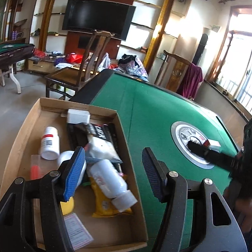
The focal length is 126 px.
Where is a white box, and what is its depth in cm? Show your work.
Pixel: (79, 116)
Edges: (66, 116), (90, 118)
Size in the image = sqrt((90 - 66)**2 + (118 - 116)**2) = 24 px
True size ~ 5.1 cm
Depth = focal length * true size / size in the image = 126 * 5.1 / 24 = 26.8 cm
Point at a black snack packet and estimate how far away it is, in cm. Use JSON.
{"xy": [93, 132], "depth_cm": 22.4}
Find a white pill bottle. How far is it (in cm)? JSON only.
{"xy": [49, 143], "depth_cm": 18.8}
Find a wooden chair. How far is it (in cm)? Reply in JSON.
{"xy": [81, 67], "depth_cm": 93.4}
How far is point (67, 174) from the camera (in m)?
0.076
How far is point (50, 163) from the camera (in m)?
0.187
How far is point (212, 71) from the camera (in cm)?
155.8
